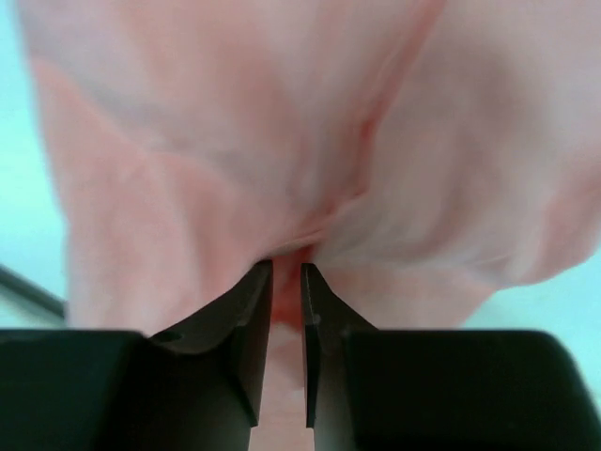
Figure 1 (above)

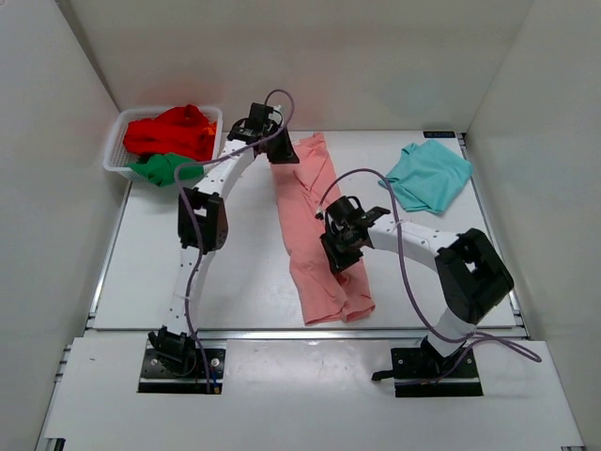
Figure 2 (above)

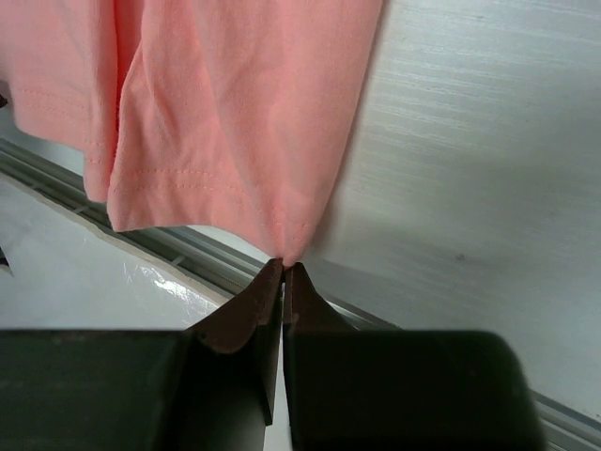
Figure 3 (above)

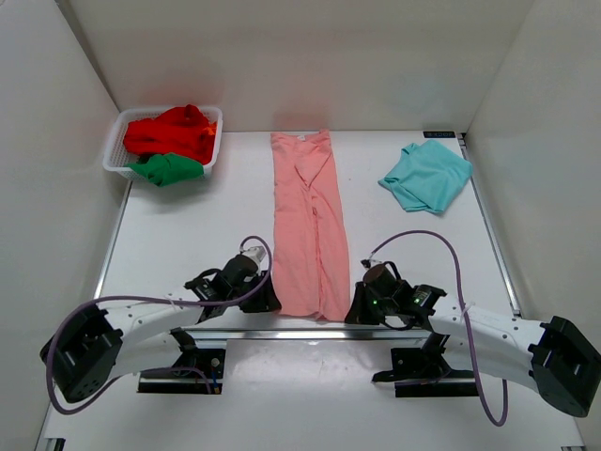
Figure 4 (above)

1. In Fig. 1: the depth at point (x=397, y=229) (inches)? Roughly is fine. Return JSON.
{"result_in": 6}
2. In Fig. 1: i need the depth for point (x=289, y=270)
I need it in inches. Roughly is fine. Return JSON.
{"result_in": 6}
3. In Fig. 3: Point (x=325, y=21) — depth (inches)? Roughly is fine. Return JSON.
{"result_in": 4}
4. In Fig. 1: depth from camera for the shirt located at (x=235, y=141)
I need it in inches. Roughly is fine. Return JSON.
{"result_in": 6}
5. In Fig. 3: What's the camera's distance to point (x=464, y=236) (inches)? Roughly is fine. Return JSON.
{"result_in": 5}
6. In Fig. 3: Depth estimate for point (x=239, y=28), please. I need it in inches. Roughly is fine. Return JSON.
{"result_in": 5}
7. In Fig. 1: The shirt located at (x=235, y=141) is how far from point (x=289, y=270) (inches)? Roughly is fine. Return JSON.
{"result_in": 2}
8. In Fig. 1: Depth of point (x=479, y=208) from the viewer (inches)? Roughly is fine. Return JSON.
{"result_in": 5}
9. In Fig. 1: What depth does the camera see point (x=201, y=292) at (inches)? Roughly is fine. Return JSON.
{"result_in": 7}
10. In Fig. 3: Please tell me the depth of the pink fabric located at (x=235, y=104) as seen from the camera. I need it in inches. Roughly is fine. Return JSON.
{"result_in": 5}
